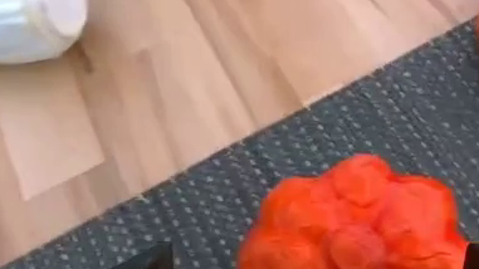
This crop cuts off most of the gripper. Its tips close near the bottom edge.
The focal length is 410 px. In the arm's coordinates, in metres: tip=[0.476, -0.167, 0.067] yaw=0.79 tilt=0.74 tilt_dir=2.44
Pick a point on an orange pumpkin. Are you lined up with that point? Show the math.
Orange pumpkin: pixel (353, 268)
Where the gripper would land if lowered straight down: (327, 264)
Offset right in the image ≈ 0.008 m
Offset up in the image ≈ -0.001 m
Image right, in the arm's axes = (cos(yaw), sin(yaw)) = (cos(0.79), sin(0.79)) = (0.704, 0.710)
Image up, in the arm's axes = (-sin(yaw), cos(yaw)) = (-0.710, 0.704)
Move = offset right × image right + offset up × image up = 0.008 × (0.704, 0.710) + (-0.001) × (-0.710, 0.704) = (0.006, 0.005) m
Goal = tip + move = (0.476, -0.167) + (0.006, 0.005) = (0.482, -0.162) m
Length of the move = √(0.006² + 0.005²) = 0.008 m
Lined up (within 0.02 m)? 0.008 < 0.02, so yes
